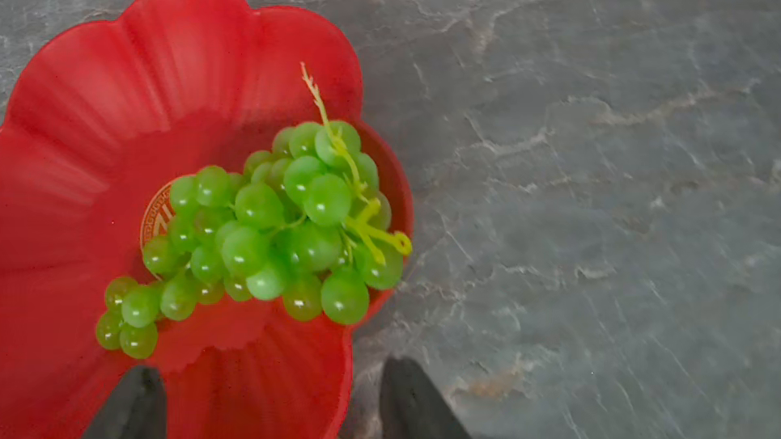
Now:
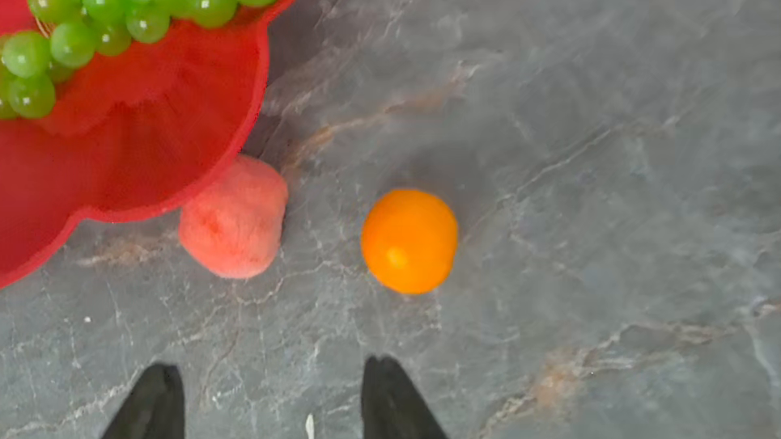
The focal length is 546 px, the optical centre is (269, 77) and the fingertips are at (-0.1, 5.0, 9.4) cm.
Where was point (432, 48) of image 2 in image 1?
[494, 336]
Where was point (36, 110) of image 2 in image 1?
[141, 353]
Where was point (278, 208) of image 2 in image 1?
out of view
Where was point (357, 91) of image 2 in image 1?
[425, 368]
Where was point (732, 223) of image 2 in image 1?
out of view
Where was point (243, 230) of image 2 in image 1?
out of view
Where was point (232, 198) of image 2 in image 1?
out of view
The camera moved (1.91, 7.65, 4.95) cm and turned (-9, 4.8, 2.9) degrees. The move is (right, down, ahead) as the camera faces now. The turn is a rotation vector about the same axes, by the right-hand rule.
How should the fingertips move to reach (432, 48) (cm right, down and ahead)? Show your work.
Match in image 1: (494, 336)
Lens distortion: small, but non-square pixels can throw off triangulation
Estimated depth ~ 22.1 cm
Right of the camera = (x - centre x) * depth / focal length = (432 - 269) * 22.1 / 546 = 6.6 cm
Down from the camera = (y - centre y) * depth / focal length = (48 - 77) * 22.1 / 546 = -1.2 cm
Offset = (right, down, depth) - fingertips = (6.6, -1.2, 22.1) - (-0.1, 5.0, 9.4) = (6.7, -6.2, 12.7) cm
Would the fingertips close on that exact spot? no
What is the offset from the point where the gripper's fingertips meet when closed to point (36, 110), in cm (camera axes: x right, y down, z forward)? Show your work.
Match in image 1: (141, 353)
Lens distortion: small, but non-square pixels can throw off triangulation
Estimated depth ~ 23.7 cm
Right of the camera = (x - centre x) * depth / focal length = (36 - 269) * 23.7 / 546 = -10.1 cm
Down from the camera = (y - centre y) * depth / focal length = (110 - 77) * 23.7 / 546 = 1.4 cm
Offset = (right, down, depth) - fingertips = (-10.1, 1.4, 23.7) - (-0.1, 5.0, 9.4) = (-10.0, -3.6, 14.3) cm
Would the fingertips close on that exact spot? no
